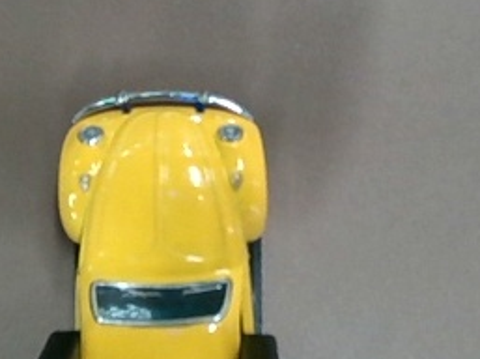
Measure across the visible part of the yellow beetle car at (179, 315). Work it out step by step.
Physical size ≈ 3.8 cm
Opposite edges: (77, 315), (258, 315)
Size in pixels = 258 - 77 = 181 px
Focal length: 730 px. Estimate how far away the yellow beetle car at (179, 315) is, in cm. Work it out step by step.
Distance = focal length · physical size / size in pixels = 730 · 3.8 / 181 = 15.3 cm
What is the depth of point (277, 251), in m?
0.177
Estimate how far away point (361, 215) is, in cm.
17.6
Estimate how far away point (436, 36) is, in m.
0.169
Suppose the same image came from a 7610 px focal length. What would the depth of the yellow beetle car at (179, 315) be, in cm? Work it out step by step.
Distance = focal length · physical size / size in pixels = 7610 · 3.8 / 181 = 159.8 cm
